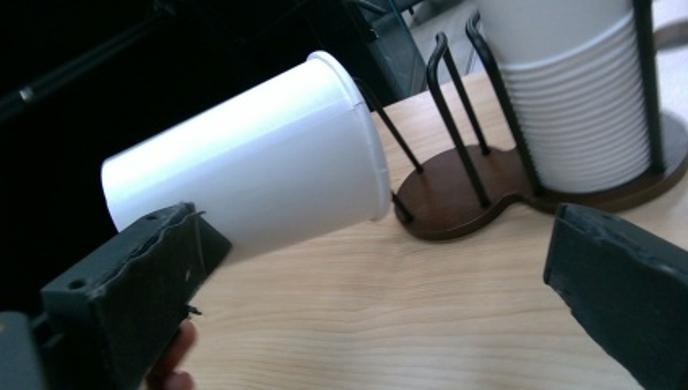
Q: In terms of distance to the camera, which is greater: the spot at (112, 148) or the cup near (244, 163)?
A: the spot at (112, 148)
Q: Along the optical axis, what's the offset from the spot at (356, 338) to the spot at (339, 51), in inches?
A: 42.7 inches
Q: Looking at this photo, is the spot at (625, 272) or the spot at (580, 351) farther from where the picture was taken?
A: the spot at (580, 351)
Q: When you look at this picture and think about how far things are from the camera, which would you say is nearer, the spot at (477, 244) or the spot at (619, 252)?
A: the spot at (619, 252)
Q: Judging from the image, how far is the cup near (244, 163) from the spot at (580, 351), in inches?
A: 7.4 inches
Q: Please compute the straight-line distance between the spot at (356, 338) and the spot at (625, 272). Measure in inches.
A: 8.8 inches
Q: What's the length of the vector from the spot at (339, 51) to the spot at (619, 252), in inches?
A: 55.1 inches
